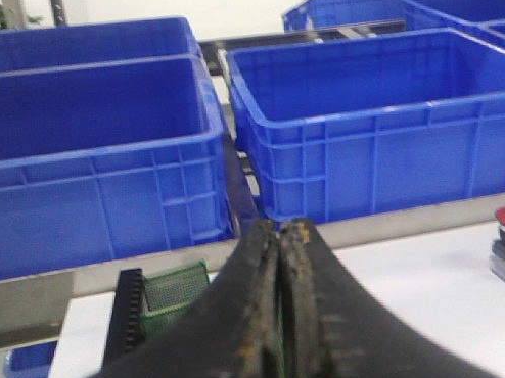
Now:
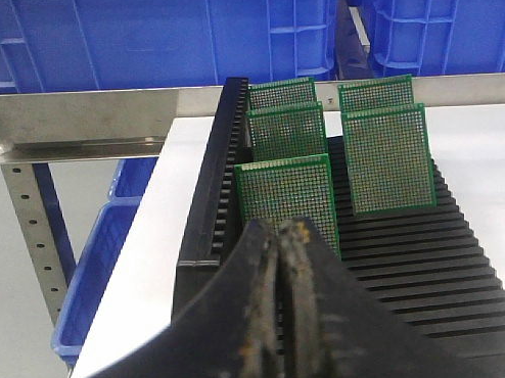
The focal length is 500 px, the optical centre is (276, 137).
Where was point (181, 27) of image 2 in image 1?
[73, 211]
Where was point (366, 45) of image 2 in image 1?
[257, 195]
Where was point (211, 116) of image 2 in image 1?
[109, 292]
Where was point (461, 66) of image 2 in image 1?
[341, 212]
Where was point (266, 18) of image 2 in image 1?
[157, 194]
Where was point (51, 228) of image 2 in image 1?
out of view
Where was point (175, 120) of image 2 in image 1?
[72, 301]
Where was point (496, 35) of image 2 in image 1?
[365, 183]
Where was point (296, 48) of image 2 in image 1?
[190, 216]
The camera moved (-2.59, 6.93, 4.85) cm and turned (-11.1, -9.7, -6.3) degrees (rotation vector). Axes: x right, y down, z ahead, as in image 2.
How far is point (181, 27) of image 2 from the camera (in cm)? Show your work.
Same point in image 1: (73, 211)
Lens distortion: small
With the camera's turn undone = (73, 211) rotated by (11.1, 9.7, 6.3) degrees = (166, 95)
Shift in y = 95 - 27 = 68 px
Pixels from centre = 95 - 137 = -42 px
Depth = (focal length * move down - pixels from centre * move ahead) / shift = (500 * 6.93 - (-42) * 4.85) / 68 = (3465 - (-203.7)) / 68 = 3668.7 / 68 = 54.0 cm
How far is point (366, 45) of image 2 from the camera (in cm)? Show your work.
Same point in image 1: (257, 195)
Lens distortion: small
With the camera's turn undone = (257, 195) rotated by (11.1, 9.7, 6.3) degrees = (341, 100)
Shift in y = 100 - 45 = 55 px
Pixels from centre = 100 - 137 = -37 px
Depth = (focal length * move down - pixels from centre * move ahead) / shift = (500 * 6.93 - (-37) * 4.85) / 55 = (3465 - (-179.45)) / 55 = 3644.45 / 55 = 66.3 cm
